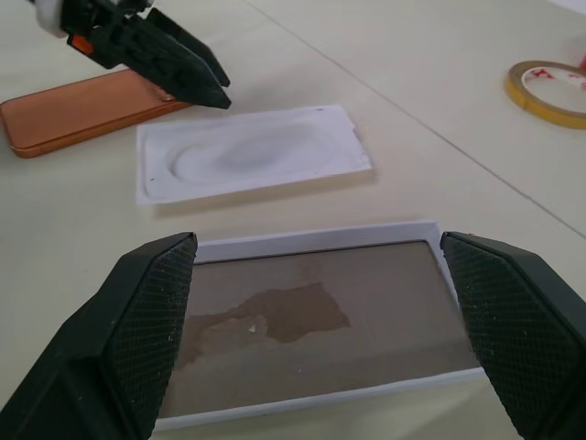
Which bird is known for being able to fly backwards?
The hummingbird
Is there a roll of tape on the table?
Yes, near the right edge
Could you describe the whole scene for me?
Several objects lie on a pale tabletop, including a white-rimmed rectangular item with a brownish-grey inside, a flat white piece and a flat brown object with rounded corners. A roll of yellowish tape sits at the right. Two dark gripper fingers frame the view at the bottom, and another dark gripper reaches in from the upper left.
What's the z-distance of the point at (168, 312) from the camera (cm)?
Approximately 7.8 cm.
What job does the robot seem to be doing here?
Handling items on a tabletop, perhaps packing a box
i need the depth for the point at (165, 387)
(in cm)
Approximately 7.5 cm.
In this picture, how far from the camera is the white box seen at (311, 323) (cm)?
Approximately 19.5 cm.
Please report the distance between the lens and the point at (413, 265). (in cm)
Approximately 22.2 cm.
